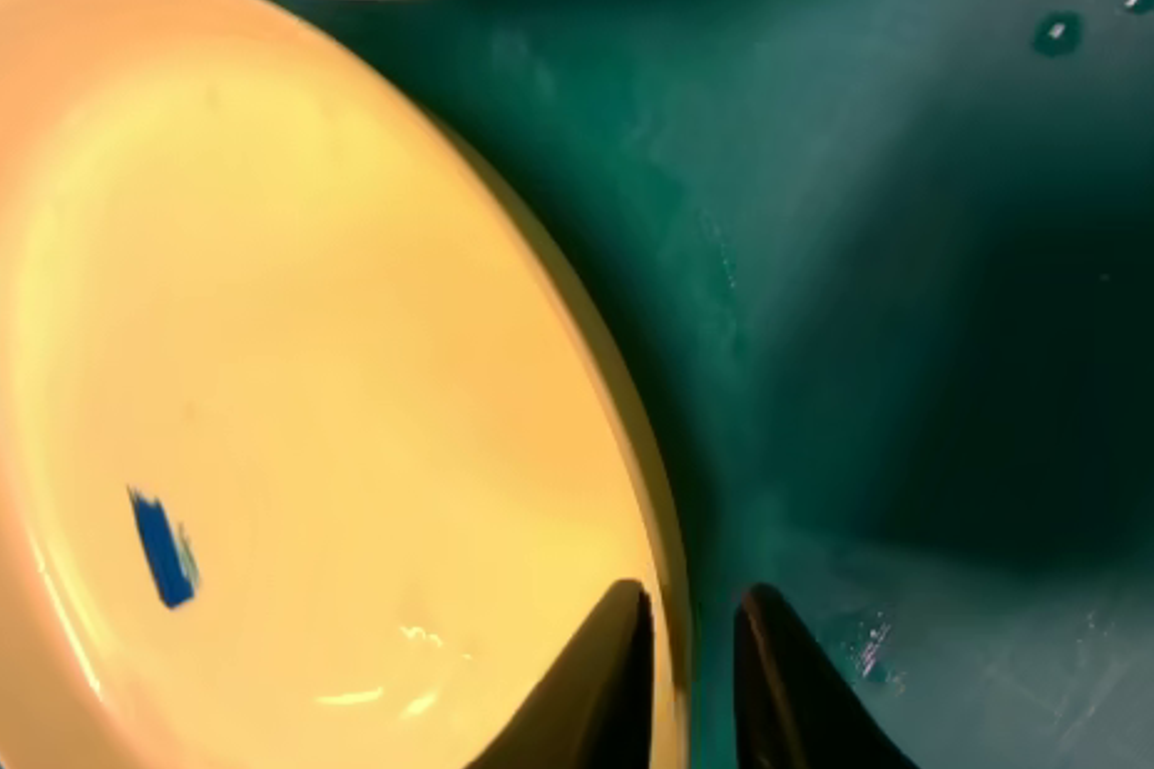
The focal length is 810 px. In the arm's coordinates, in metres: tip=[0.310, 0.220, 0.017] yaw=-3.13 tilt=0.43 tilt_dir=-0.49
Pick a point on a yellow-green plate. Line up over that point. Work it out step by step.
Yellow-green plate: at (274, 312)
Where the gripper would land: (743, 548)
Gap right in the picture: about -0.081 m
Gap up in the picture: about 0.028 m
Picture right, in the arm's axes = (cos(yaw), sin(yaw)) = (cos(-3.13), sin(-3.13)) = (-1.000, -0.012)
Picture up, in the arm's axes = (-sin(yaw), cos(yaw)) = (0.012, -1.000)
Move = gap right * picture right + gap up * picture up = -0.081 * (-1.000, -0.012) + 0.028 * (0.012, -1.000) = (0.081, -0.027) m
Goal = tip + move = (0.310, 0.220) + (0.081, -0.027) = (0.391, 0.193) m
Distance to move = sqrt(0.081^2 + (-0.027)^2) = 0.085 m
Lined up to begin with (within 0.02 m)? 0.085 >= 0.02, so no
